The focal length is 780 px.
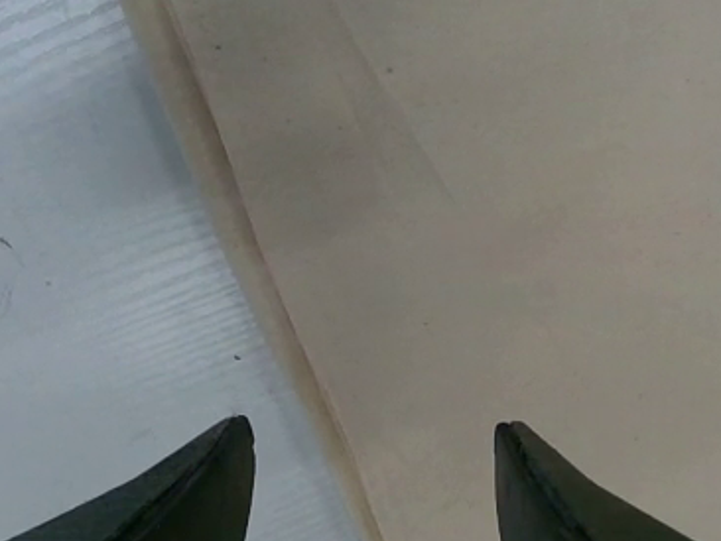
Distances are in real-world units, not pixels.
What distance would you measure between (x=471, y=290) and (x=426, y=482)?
0.231 ft

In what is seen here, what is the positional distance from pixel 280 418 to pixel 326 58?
4.21 inches

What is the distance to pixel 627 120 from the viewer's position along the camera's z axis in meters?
0.218

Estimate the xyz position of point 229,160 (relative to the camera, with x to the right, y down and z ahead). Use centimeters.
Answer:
(-3.4, -2.8, 20.7)

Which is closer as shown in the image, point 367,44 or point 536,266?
point 367,44

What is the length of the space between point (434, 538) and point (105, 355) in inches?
5.00

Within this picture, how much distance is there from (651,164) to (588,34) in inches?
1.68

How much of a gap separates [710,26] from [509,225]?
7.6cm

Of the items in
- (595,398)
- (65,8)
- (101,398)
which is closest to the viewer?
(65,8)

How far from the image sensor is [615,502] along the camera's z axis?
0.311 feet

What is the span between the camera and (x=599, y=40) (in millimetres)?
209

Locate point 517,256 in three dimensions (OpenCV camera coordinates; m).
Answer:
(0.046, -0.004, 0.228)

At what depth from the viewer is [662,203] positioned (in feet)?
0.752

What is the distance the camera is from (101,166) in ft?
0.671

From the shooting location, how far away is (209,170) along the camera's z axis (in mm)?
208

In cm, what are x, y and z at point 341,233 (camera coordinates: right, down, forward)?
(-0.5, -1.0, 21.8)

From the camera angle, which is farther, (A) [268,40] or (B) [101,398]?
(B) [101,398]

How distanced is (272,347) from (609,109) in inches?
4.61

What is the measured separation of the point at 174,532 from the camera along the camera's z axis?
0.098m

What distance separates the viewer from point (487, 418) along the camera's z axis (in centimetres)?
24.8

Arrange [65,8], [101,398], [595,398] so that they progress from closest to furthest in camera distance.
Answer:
[65,8] → [101,398] → [595,398]

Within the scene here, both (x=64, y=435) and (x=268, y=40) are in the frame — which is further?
(x=64, y=435)

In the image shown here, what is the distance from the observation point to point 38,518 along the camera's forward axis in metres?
0.239
